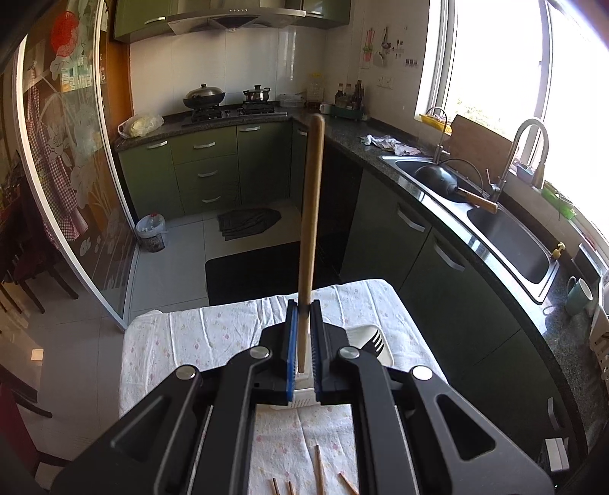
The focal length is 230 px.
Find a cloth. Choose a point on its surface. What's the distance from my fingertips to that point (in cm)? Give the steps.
Where the fingertips would meet: pixel (301, 311), depth ≈ 13.1 cm
Cloth: pixel (235, 224), depth ≈ 179.7 cm
Forward = object depth - fingertip depth = 179.7 - 13.1 = 166.6 cm
Right of the fingertips ≈ -52.5 cm
Down from the fingertips ≈ -23.8 cm
Straight-line distance = √(forward² + right² + down²) = √(166.6² + (-52.5)² + (-23.8)²) = 176.3 cm
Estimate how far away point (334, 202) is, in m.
1.23
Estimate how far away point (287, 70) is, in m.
1.66
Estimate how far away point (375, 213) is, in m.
0.91
